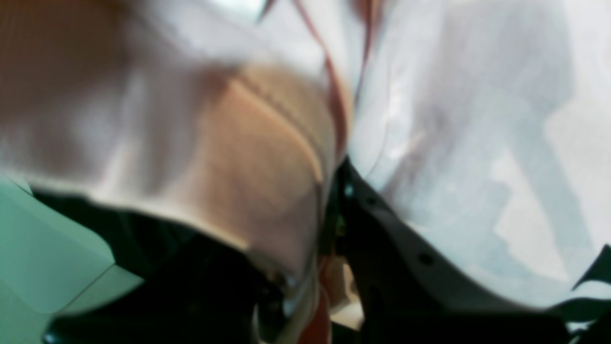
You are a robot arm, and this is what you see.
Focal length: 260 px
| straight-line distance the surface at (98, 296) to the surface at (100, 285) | 0.6 in |
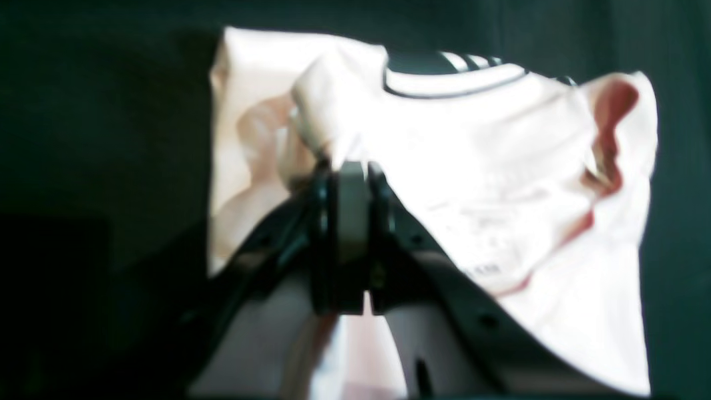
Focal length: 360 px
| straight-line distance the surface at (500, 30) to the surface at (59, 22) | 7.2 in |
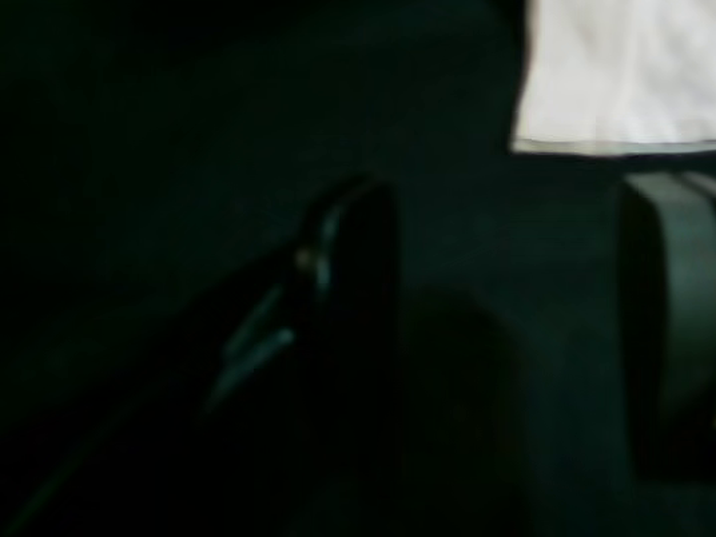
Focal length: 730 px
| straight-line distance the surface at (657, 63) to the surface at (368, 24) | 3.3 in |
